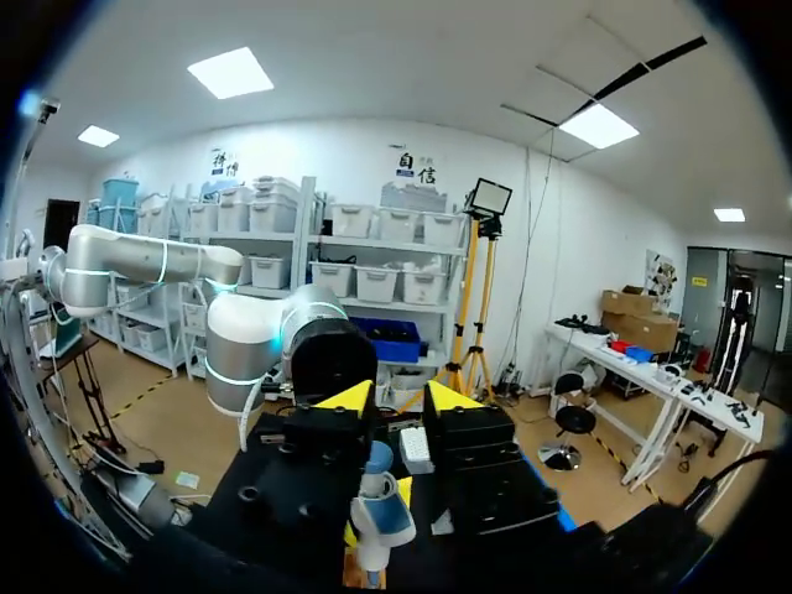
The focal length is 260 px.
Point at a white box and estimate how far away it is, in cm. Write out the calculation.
Position in the image: (331, 275)
Edge pixels: (313, 277), (349, 280)
Apparent span = sqrt((349 - 313)^2 + (280 - 277)^2) = 36 px
True span: about 25.1 cm
Distance = focal length * true span / apparent span = 260 * 25.1 / 36 = 181.3 cm
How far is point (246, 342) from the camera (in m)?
0.27
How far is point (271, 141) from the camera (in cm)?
207.9
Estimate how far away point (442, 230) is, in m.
1.79
